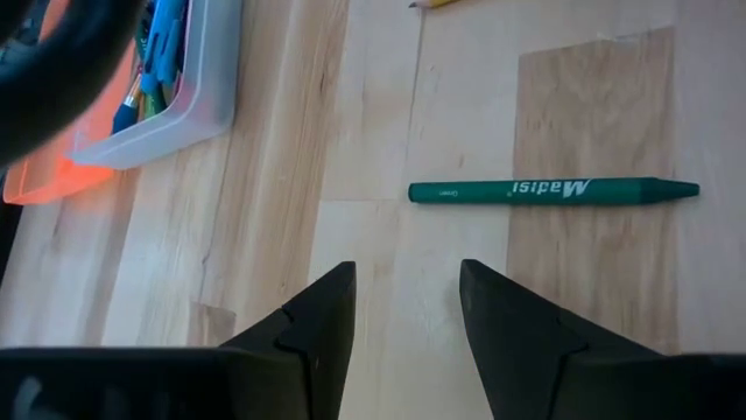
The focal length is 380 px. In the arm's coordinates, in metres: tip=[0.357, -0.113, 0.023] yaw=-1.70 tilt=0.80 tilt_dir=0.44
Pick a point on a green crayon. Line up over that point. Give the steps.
Green crayon: at (554, 190)
Where the gripper would land: (450, 290)
Offset right in the image ≈ 0.040 m
Offset up in the image ≈ 0.028 m
Image right, in the arm's axes = (cos(yaw), sin(yaw)) = (cos(-1.70), sin(-1.70)) = (-0.129, -0.992)
Image up, in the arm's axes = (-sin(yaw), cos(yaw)) = (0.992, -0.129)
Move = offset right × image right + offset up × image up = 0.040 × (-0.129, -0.992) + 0.028 × (0.992, -0.129) = (0.023, -0.043) m
New position = tip + move = (0.357, -0.113) + (0.023, -0.043) = (0.380, -0.156) m
Distance to move = √(0.023² + (-0.043)²) = 0.049 m
Already lined up (within 0.02 m)? 0.049 ≥ 0.02, so no
